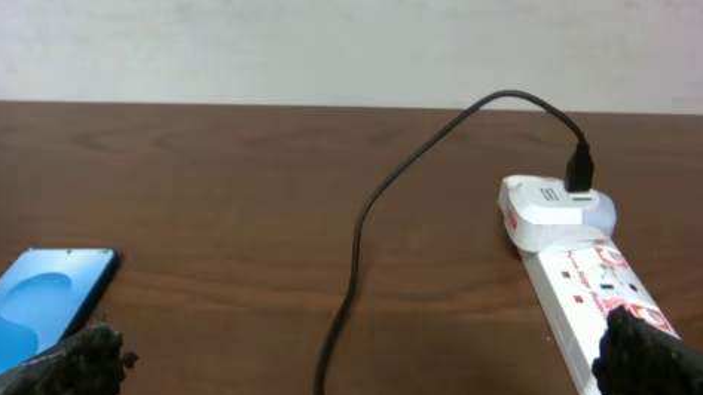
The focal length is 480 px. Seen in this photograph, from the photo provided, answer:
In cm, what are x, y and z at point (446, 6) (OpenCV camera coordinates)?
(10.5, -21.1, 53.0)

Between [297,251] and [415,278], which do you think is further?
[297,251]

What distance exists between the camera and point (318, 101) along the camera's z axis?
60.0 centimetres

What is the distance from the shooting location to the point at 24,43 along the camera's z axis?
58.1 cm

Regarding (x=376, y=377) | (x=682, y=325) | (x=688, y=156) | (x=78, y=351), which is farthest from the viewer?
(x=688, y=156)

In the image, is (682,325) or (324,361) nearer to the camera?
(324,361)

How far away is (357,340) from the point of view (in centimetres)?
30.0

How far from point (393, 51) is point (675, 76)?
1.085ft

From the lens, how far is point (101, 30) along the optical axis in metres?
0.567

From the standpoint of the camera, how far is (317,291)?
0.335 meters

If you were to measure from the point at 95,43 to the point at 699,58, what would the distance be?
709 mm

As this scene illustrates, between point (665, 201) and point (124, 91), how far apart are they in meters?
0.612

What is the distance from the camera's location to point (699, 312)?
319 millimetres

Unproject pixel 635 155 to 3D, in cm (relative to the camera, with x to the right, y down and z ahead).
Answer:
(29.5, -4.4, 50.2)

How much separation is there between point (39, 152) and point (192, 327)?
0.332 metres

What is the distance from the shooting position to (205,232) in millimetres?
391

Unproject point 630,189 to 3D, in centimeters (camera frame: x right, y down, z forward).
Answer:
(25.8, -0.8, 44.6)

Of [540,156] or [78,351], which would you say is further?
[540,156]

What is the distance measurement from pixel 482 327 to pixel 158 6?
492 mm

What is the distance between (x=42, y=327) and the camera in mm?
297

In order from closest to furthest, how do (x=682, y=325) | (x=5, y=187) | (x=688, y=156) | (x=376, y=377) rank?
(x=376, y=377)
(x=682, y=325)
(x=5, y=187)
(x=688, y=156)

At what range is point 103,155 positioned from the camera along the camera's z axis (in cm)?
50.1

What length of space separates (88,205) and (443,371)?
13.16 inches
